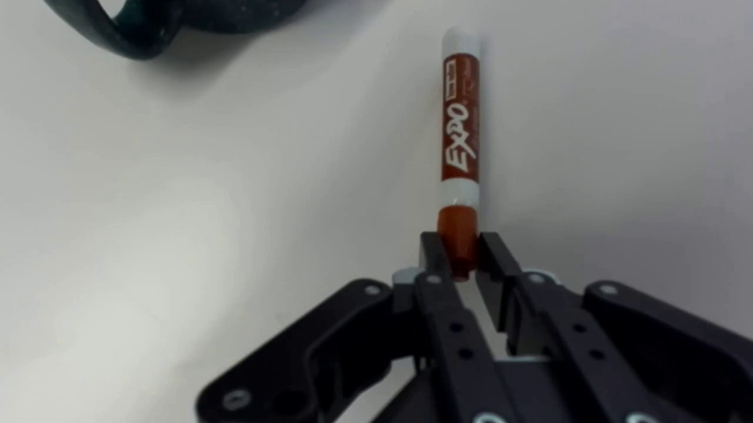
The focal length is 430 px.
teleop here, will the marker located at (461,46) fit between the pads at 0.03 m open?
yep
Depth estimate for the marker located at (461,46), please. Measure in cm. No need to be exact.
20 cm.
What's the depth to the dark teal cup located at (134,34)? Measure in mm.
Close to 181 mm.
